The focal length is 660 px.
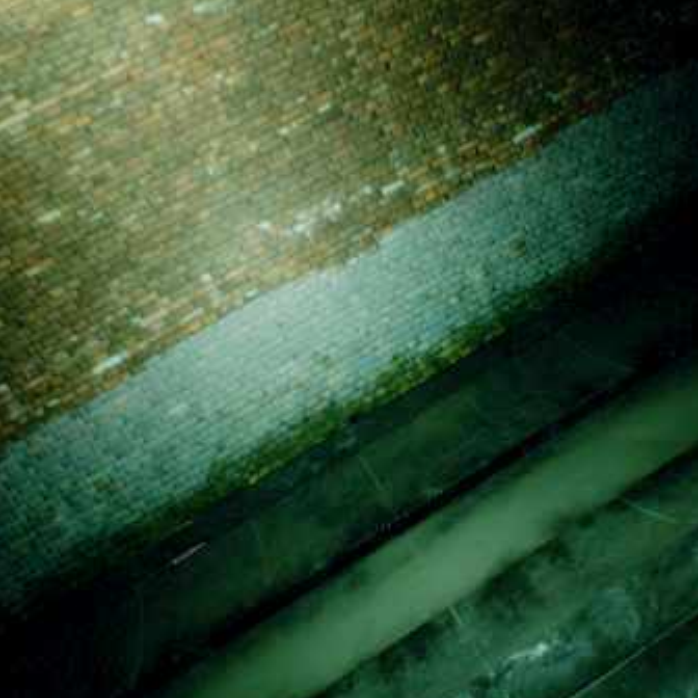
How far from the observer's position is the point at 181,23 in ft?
18.1

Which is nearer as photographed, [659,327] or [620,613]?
[620,613]

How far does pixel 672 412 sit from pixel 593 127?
145 inches

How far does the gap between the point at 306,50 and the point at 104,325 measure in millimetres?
3297

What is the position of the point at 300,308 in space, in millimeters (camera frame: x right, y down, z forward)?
(-489, -441, 6987)

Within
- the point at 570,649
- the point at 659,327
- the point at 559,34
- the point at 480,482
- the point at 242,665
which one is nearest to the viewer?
the point at 570,649

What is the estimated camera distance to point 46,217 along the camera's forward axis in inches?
245

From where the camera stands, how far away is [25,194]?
604cm

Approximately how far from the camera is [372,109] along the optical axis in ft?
22.1

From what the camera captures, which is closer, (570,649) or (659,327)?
(570,649)

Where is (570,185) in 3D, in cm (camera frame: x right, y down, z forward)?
(250, -184, 724)

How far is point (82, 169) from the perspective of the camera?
6.09 m

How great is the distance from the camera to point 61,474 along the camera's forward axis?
6845mm

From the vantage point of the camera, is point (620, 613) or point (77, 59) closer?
point (620, 613)

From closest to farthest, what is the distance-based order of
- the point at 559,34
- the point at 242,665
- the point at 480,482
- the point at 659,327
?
the point at 242,665 → the point at 480,482 → the point at 659,327 → the point at 559,34

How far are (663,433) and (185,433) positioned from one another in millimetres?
4532

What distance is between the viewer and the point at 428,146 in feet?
22.8

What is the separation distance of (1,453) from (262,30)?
4733 millimetres

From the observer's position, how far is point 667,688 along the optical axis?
7.38 feet

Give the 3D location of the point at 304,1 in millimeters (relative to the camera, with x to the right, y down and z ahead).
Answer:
(-384, -3116, 5850)

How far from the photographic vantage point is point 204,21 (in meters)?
5.58

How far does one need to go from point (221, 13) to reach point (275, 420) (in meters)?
3.88

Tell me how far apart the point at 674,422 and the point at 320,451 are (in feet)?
11.5
